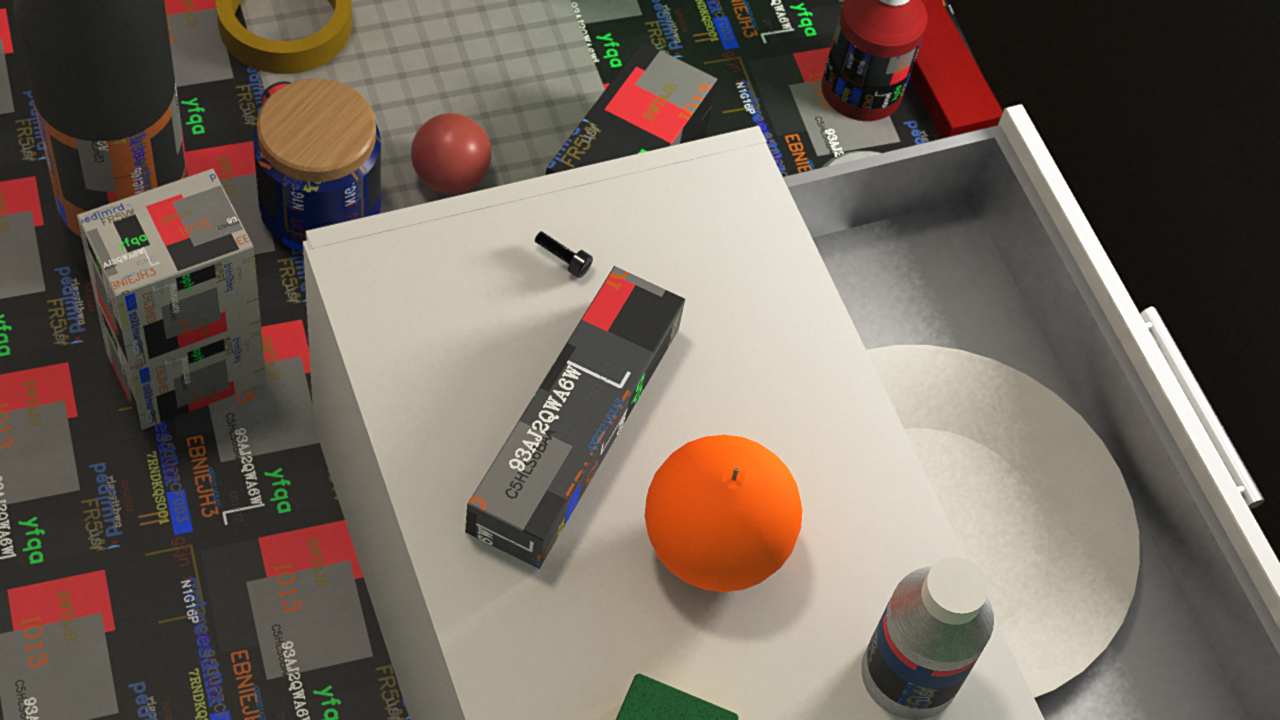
From the camera's point of view, which is nearer: the ball located at (451,153) or point (1233,467)? Point (1233,467)
What's the 3D distance the ball located at (451,153) to the bolt located at (565,254)? Approx. 0.3 metres
What's the z-distance of the jar located at (316,159) from the camera? Approx. 1.4 metres
